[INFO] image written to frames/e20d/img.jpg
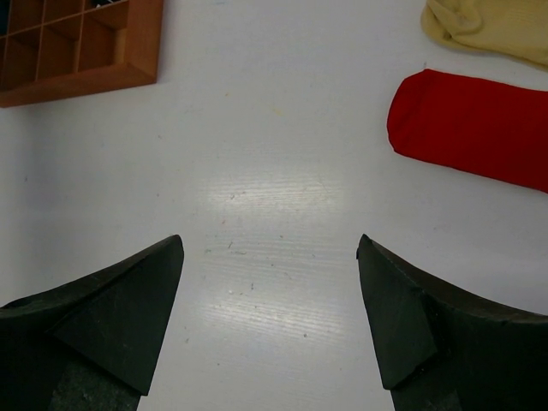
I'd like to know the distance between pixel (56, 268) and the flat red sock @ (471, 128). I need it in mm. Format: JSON {"value_mm": 557}
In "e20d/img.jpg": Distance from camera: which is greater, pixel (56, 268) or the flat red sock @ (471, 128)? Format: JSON {"value": "pixel (56, 268)"}
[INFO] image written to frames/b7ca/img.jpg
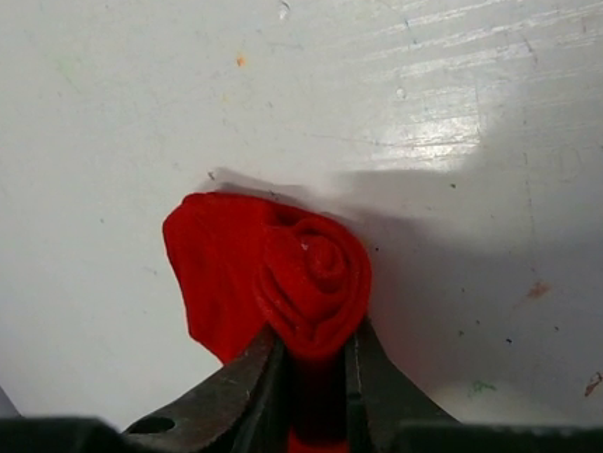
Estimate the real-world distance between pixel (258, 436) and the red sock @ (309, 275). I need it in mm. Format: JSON {"value_mm": 61}
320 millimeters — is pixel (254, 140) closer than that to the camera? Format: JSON {"value": true}
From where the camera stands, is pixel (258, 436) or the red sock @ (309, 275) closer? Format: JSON {"value": "pixel (258, 436)"}
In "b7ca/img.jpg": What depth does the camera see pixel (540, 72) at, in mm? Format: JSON {"value_mm": 99}
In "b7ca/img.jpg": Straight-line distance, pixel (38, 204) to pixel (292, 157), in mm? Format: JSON {"value_mm": 182}
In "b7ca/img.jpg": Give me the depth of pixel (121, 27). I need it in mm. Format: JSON {"value_mm": 171}
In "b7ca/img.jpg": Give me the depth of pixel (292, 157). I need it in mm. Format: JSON {"value_mm": 151}
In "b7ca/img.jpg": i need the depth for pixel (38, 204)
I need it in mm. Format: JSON {"value_mm": 280}
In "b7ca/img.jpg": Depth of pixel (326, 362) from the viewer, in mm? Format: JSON {"value_mm": 127}
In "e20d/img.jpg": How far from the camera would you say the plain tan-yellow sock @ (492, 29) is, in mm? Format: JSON {"value_mm": 283}
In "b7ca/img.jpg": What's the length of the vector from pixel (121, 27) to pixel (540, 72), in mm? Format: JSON {"value_mm": 125}
